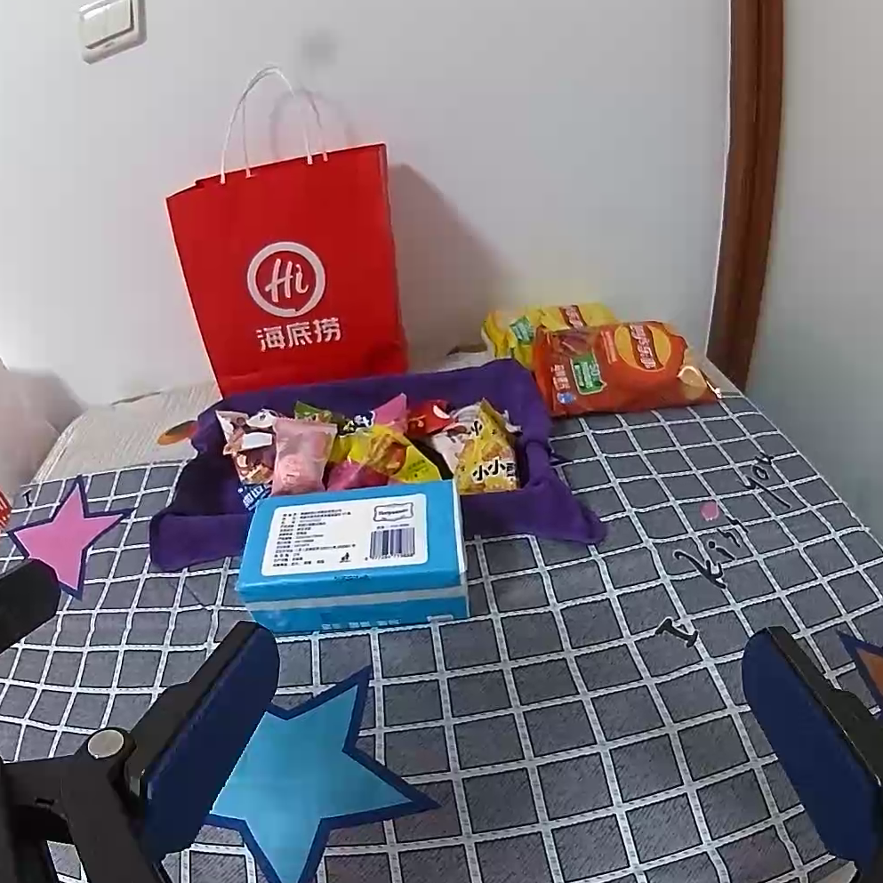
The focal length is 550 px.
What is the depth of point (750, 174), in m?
0.619
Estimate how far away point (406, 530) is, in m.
0.363
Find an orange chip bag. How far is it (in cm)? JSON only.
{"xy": [616, 365], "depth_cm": 56.2}
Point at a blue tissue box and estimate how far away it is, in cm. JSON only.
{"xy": [359, 557], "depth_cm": 34.6}
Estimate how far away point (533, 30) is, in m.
0.493
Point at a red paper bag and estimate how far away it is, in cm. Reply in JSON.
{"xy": [285, 249], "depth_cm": 48.9}
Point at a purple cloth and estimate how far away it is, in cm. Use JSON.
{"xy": [206, 517], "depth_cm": 40.6}
